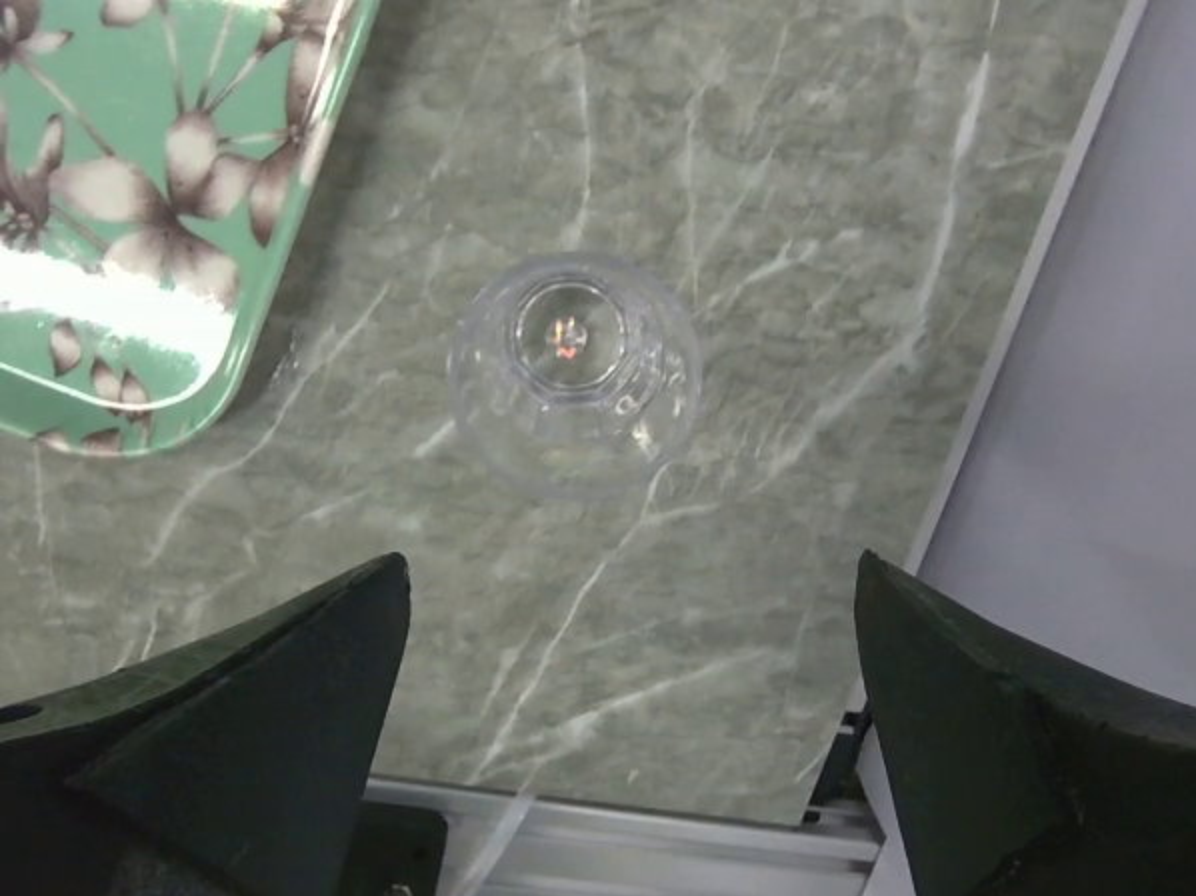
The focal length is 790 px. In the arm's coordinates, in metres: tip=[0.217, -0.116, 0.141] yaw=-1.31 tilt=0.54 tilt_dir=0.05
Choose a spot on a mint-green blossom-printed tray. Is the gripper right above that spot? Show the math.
Mint-green blossom-printed tray: at (167, 125)
Spot straight below the gripper: (598, 398)
Offset right in the picture ≈ -0.122 m
Offset up in the picture ≈ 0.087 m
Picture right, in the arm's axes = (cos(yaw), sin(yaw)) = (cos(-1.31), sin(-1.31)) = (0.258, -0.966)
Picture up, in the arm's axes = (-sin(yaw), cos(yaw)) = (0.966, 0.258)
Move = offset right × picture right + offset up × picture up = -0.122 × (0.258, -0.966) + 0.087 × (0.966, 0.258) = (0.053, 0.140) m
New position = tip + move = (0.217, -0.116) + (0.053, 0.140) = (0.270, 0.024) m
Distance to move = √(0.053² + 0.140²) = 0.150 m
Lined up (within 0.02 m)? 0.150 ≥ 0.02, so no
